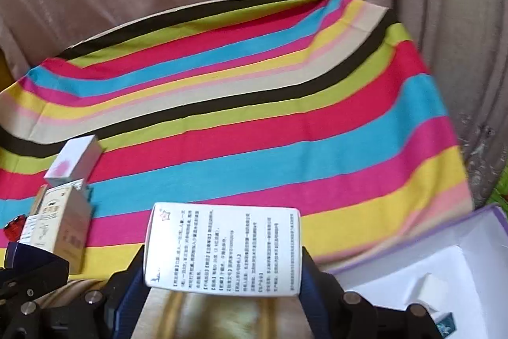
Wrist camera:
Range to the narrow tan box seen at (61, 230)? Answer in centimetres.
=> About 21.6 cm.
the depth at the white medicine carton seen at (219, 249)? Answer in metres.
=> About 0.097 m.
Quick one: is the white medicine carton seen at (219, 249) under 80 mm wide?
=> Yes.
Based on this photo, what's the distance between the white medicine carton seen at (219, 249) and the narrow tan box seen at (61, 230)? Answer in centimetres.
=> About 21.1 cm.
